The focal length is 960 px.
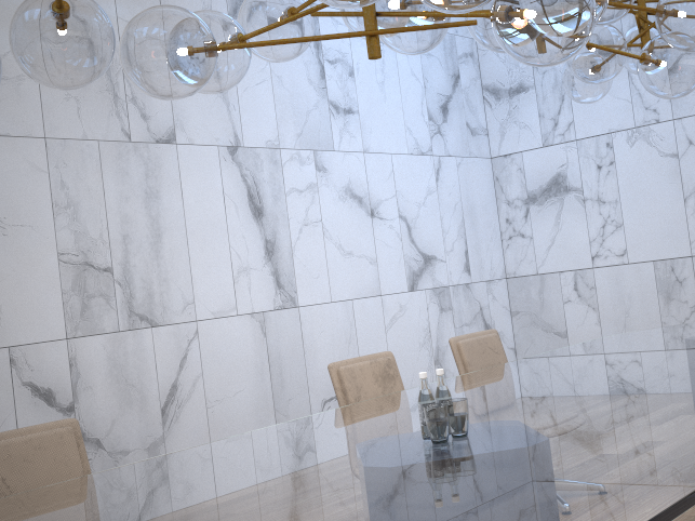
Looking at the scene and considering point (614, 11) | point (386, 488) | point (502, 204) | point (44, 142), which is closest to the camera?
point (386, 488)

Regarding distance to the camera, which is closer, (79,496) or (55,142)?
(79,496)

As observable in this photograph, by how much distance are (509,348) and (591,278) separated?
45.5 inches

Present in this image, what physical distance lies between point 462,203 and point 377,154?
1.28m

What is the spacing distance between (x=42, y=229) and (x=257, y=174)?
1.85 metres

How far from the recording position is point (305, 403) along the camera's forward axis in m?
7.48

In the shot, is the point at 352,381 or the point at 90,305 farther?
the point at 90,305

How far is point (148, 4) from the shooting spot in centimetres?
679

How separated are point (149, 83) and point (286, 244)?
4689mm

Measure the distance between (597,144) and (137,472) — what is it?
22.3 feet

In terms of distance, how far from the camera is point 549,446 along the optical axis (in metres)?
2.65

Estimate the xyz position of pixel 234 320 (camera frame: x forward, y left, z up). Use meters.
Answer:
(7.04, 0.82, -0.43)

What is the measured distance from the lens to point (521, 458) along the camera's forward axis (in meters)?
2.54

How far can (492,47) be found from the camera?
317cm

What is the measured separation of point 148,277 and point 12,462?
3179 millimetres

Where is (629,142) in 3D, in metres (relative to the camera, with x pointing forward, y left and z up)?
(8.76, -2.63, 1.11)

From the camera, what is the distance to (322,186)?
7.89 meters

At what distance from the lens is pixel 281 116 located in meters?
7.63

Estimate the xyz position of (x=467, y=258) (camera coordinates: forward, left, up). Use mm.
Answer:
(9286, -1170, 16)

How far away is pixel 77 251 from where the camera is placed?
20.2ft

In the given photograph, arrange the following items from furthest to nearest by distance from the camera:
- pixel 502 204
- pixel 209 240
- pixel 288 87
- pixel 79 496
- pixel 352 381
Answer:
pixel 502 204, pixel 288 87, pixel 209 240, pixel 352 381, pixel 79 496

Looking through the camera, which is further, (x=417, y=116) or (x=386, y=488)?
(x=417, y=116)

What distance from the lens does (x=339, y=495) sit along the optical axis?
2403mm
